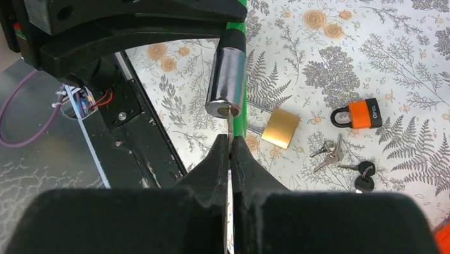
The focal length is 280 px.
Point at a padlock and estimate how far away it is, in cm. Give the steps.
Location: (363, 110)
Opposite edges: (352, 103), (358, 128)
Span in pixels = √((358 - 352)² + (128 - 103)²) = 26 px
Physical span ≈ 4.0 cm
Distance from the camera = focal length × physical span / span in pixels = 280 × 4.0 / 26 = 43.1 cm
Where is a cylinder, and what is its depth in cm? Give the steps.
Location: (225, 92)
Opposite edges: (222, 117), (232, 47)
Span in pixels = √((232 - 222)² + (117 - 47)²) = 71 px
Physical span ≈ 4.3 cm
Distance from the camera = focal length × physical span / span in pixels = 280 × 4.3 / 71 = 17.0 cm
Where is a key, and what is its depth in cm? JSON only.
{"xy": [363, 183], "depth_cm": 41.3}
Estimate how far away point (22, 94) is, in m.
0.56
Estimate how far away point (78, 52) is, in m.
0.15
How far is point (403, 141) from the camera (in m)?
0.43
